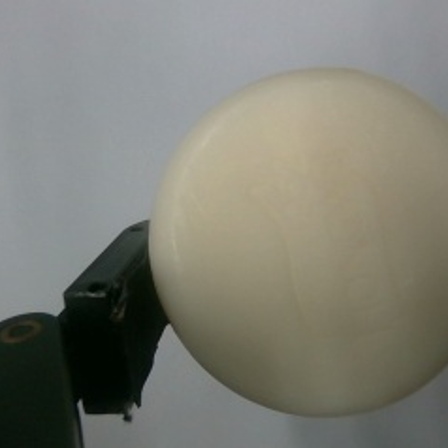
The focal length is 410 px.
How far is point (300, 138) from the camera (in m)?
0.062
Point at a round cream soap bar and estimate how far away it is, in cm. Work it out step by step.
Pixel: (320, 240)
Endpoints: (321, 70), (321, 415)
Size in the image = 415 − 70 = 345 px
True size ≈ 5.6 cm
Depth = focal length × true size ÷ size in the image = 410 × 5.6 ÷ 345 = 6.7 cm
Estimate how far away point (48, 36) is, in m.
0.177
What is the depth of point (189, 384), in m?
0.175
